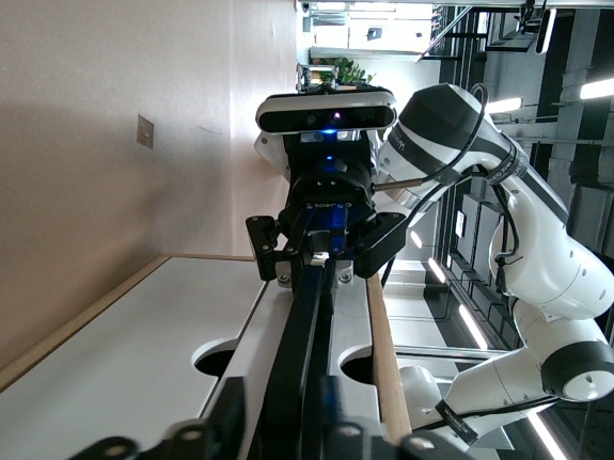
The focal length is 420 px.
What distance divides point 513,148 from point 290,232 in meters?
0.354

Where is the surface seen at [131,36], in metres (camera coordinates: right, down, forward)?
(-0.140, -0.154, 0.333)

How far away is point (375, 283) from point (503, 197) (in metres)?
0.324

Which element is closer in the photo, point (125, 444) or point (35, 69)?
point (125, 444)

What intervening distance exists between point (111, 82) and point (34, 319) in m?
0.176

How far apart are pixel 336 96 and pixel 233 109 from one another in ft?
1.284

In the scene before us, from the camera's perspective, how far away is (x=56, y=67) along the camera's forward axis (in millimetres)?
248

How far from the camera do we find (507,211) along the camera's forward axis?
0.570 m

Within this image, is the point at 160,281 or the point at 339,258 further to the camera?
the point at 160,281

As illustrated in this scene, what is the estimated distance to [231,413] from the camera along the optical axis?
13.6 centimetres

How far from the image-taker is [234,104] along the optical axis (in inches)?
25.73

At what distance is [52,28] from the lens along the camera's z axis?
24.5 cm

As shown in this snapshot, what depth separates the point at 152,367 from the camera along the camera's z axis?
22.6 centimetres

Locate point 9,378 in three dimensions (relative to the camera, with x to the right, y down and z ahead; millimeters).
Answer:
(-154, 77, 210)

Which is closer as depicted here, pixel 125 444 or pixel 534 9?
pixel 125 444

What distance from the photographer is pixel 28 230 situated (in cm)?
22.9

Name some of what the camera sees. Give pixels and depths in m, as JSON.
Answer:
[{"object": "handle", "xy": [309, 324], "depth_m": 0.198}]

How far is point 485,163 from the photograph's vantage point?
1.674 feet
